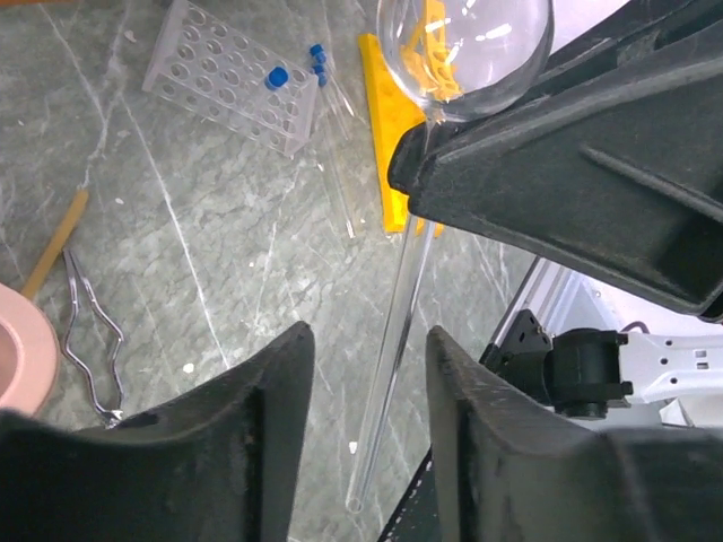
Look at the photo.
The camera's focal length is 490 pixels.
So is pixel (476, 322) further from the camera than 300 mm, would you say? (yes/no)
Yes
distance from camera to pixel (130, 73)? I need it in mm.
390 mm
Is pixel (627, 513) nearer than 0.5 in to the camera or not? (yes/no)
No
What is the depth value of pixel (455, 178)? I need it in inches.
3.6 in
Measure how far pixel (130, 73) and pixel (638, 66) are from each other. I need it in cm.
39.8 cm
